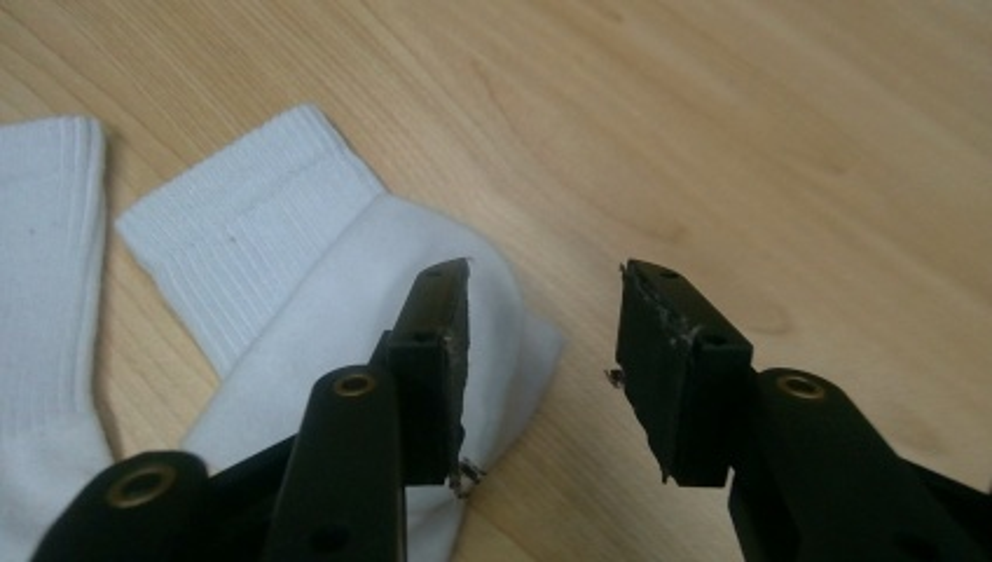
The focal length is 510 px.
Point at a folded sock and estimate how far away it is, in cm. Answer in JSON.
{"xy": [291, 256], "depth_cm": 15.7}
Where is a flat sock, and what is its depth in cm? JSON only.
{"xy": [45, 305], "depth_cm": 14.4}
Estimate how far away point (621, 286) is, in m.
0.159
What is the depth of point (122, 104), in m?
0.174
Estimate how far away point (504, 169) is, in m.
0.173
